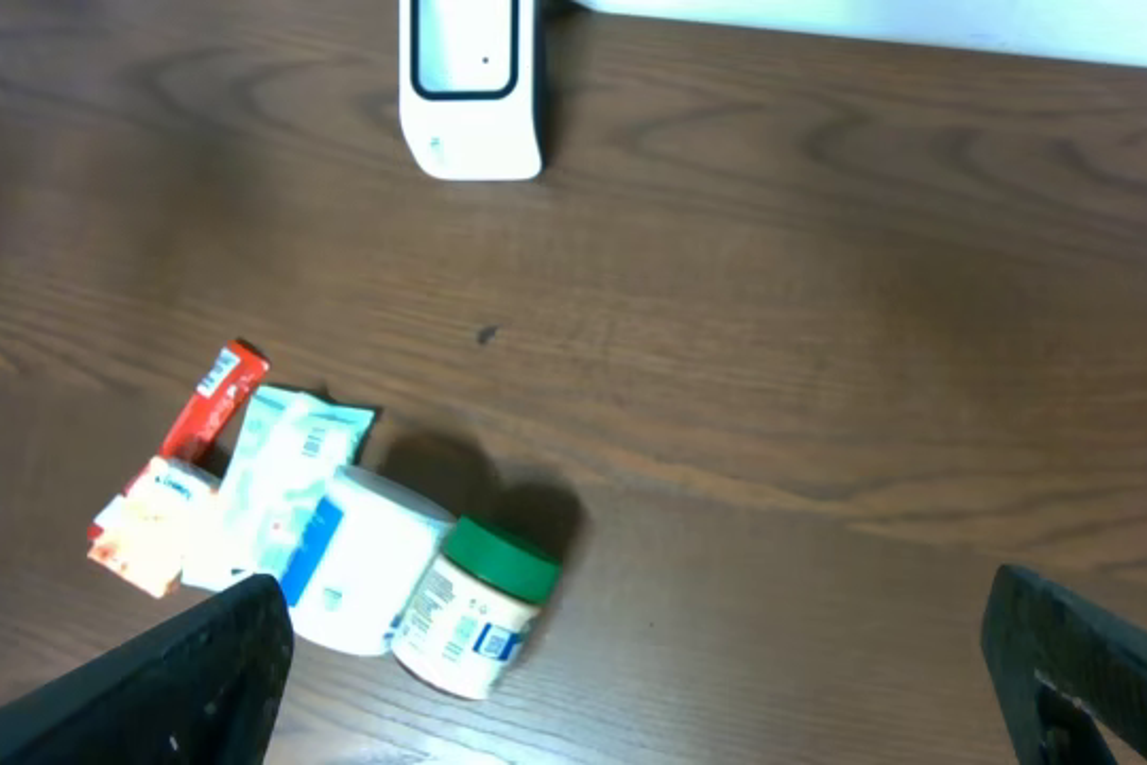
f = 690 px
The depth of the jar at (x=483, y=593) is 14.5 in.
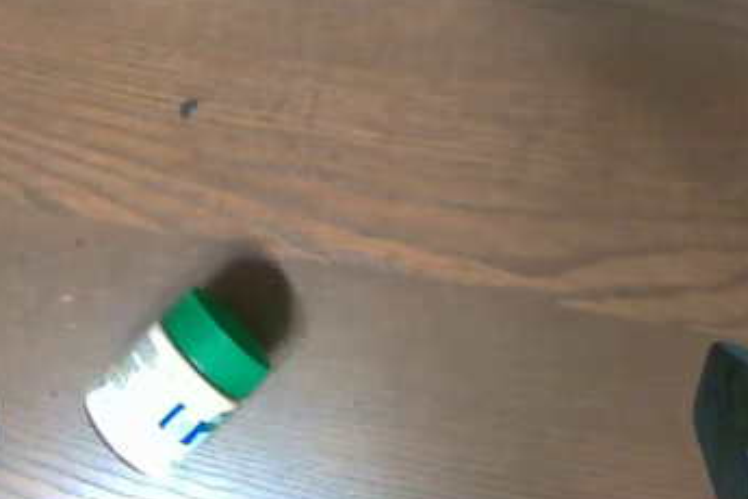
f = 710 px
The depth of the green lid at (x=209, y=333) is 14.8 in.
